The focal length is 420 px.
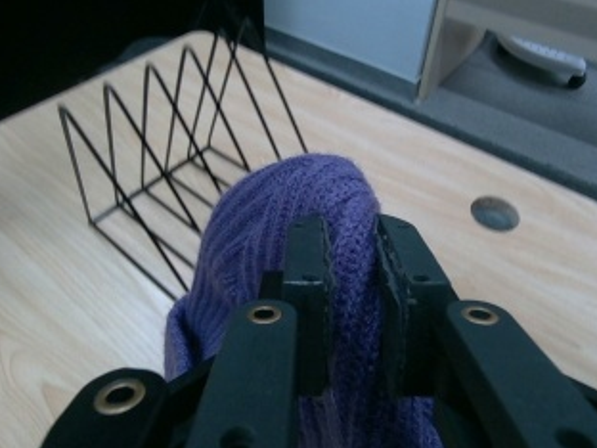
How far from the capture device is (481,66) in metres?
1.695

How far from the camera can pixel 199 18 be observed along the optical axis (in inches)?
56.87

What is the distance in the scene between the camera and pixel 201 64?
0.618 meters

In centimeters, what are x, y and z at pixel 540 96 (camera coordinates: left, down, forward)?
(-92.7, -48.8, 154.8)

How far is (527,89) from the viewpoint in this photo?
5.186 feet

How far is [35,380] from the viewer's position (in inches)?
12.68

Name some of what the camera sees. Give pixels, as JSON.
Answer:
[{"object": "hat", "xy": [282, 232]}]

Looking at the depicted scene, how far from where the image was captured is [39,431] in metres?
0.298

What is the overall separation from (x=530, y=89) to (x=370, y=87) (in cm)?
62.8

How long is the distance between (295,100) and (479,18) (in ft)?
3.326

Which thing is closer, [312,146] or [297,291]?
[297,291]

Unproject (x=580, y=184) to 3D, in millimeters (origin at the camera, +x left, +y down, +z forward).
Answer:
(-874, -122, 1249)

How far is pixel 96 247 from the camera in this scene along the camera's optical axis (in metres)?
0.404

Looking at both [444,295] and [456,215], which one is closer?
[444,295]

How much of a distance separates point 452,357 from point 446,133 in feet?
4.858

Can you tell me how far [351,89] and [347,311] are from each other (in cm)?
163.5

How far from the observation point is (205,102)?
557 mm

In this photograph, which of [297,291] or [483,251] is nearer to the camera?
[297,291]
